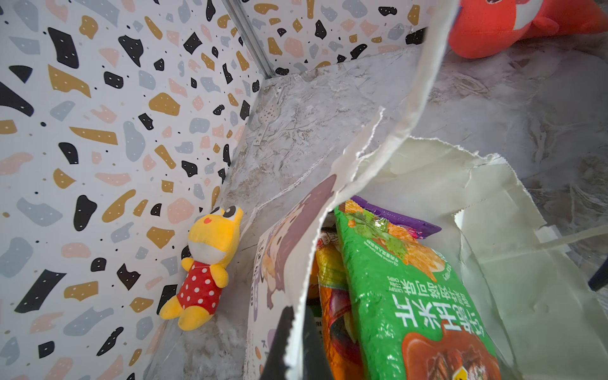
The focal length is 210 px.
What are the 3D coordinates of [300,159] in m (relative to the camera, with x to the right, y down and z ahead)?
(0.001, -0.086, 0.478)

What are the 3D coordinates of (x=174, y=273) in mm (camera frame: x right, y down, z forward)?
(-276, 150, 468)

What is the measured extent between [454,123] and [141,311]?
2.199 ft

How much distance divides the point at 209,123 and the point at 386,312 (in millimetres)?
548

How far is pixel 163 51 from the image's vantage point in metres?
0.426

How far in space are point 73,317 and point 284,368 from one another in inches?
17.77

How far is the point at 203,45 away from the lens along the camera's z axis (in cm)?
50.3

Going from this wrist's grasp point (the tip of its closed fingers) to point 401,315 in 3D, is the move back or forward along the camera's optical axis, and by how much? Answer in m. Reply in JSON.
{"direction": "forward", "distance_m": 0.031}

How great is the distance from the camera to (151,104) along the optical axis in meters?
0.411

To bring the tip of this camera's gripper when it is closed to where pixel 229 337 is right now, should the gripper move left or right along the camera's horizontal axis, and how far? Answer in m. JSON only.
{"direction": "left", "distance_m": 0.123}

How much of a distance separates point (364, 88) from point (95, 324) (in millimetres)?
668

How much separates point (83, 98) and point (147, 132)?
9.4cm

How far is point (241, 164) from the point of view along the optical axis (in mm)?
546

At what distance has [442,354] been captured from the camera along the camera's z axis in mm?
122

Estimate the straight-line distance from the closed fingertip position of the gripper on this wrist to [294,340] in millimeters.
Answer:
28

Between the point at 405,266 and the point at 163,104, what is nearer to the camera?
the point at 405,266

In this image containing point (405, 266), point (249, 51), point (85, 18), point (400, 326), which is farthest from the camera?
point (249, 51)

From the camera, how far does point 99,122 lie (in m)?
0.344

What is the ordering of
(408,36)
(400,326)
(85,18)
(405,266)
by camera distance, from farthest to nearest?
(408,36), (85,18), (405,266), (400,326)

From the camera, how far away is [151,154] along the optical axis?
1.362ft

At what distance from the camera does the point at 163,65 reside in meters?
0.427

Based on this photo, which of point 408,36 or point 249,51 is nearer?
point 408,36

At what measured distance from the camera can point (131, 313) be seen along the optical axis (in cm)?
39.6

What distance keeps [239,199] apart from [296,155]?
0.165 m

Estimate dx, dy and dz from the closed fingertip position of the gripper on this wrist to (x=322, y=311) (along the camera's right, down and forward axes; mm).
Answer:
(16, 20, 51)

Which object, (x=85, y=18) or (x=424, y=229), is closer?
(x=424, y=229)

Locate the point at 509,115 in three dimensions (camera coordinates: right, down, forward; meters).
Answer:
(0.343, -0.131, 0.347)
